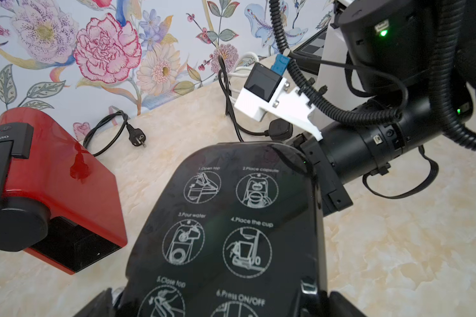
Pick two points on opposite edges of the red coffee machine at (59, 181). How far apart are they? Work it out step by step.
Real size ~ 18.5 cm
Edges: (32, 254), (75, 140)
Size in the image = sqrt((75 - 32)**2 + (254 - 140)**2) = 122 px
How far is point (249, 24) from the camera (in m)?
0.60
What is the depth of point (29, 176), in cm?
25.5
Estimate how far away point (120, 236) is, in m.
0.37
